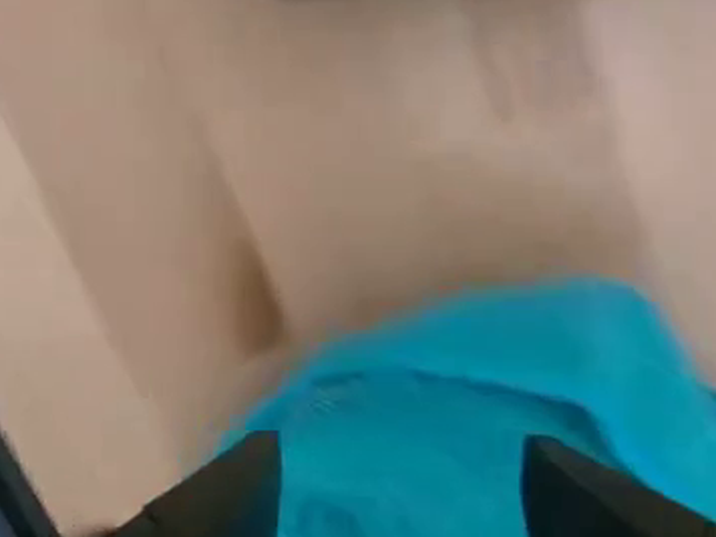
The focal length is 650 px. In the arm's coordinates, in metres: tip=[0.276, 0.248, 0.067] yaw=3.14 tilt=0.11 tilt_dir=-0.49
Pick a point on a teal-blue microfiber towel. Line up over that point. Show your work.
Teal-blue microfiber towel: pixel (407, 413)
Spot straight below the gripper: (410, 354)
Gap right in the picture: about 0.000 m
Gap up in the picture: about -0.016 m
Picture right, in the arm's axes = (cos(yaw), sin(yaw)) = (cos(3.14), sin(3.14)) = (-1.000, 0.002)
Picture up, in the arm's axes = (-sin(yaw), cos(yaw)) = (-0.002, -1.000)
Move = gap right * picture right + gap up * picture up = 0.000 * (-1.000, 0.002) + (-0.016) * (-0.002, -1.000) = (0.000, 0.016) m
Goal = tip + move = (0.276, 0.248) + (0.000, 0.016) = (0.276, 0.264) m
Distance to move = sqrt(0.000^2 + 0.016^2) = 0.016 m
Already lined up (within 0.02 m)? 0.016 < 0.02, so yes
